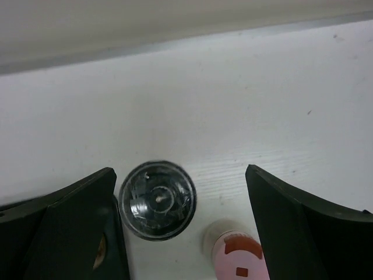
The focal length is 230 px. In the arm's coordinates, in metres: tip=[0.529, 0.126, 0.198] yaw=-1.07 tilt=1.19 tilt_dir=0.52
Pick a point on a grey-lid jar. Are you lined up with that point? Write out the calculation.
Grey-lid jar: at (157, 200)
Where the gripper would land if lowered straight down: (184, 181)
Error right in the image: about -0.022 m
Error up in the image: about -0.015 m
Image right, in the arm's axes = (cos(yaw), sin(yaw)) = (cos(-1.07), sin(-1.07)) = (0.480, -0.877)
Image up, in the arm's axes = (-sin(yaw), cos(yaw)) = (0.877, 0.480)
Move = error right * image right + error up * image up = -0.022 * (0.480, -0.877) + (-0.015) * (0.877, 0.480) = (-0.024, 0.012) m
Goal = tip + move = (0.529, 0.126) + (-0.024, 0.012) = (0.505, 0.138) m
Distance to move = sqrt((-0.024)^2 + 0.012^2) = 0.027 m
Lined up (within 0.02 m)? 0.027 >= 0.02, so no
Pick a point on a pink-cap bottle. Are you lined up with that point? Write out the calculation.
Pink-cap bottle: at (236, 261)
Where the gripper would land if lowered straight down: (184, 181)
Error right in the image: about 0.039 m
Error up in the image: about -0.064 m
Image right, in the arm's axes = (cos(yaw), sin(yaw)) = (cos(-1.07), sin(-1.07)) = (0.480, -0.877)
Image up, in the arm's axes = (-sin(yaw), cos(yaw)) = (0.877, 0.480)
Move = error right * image right + error up * image up = 0.039 * (0.480, -0.877) + (-0.064) * (0.877, 0.480) = (-0.037, -0.065) m
Goal = tip + move = (0.529, 0.126) + (-0.037, -0.065) = (0.492, 0.061) m
Distance to move = sqrt((-0.037)^2 + (-0.065)^2) = 0.075 m
Lined up (within 0.02 m)? 0.075 >= 0.02, so no
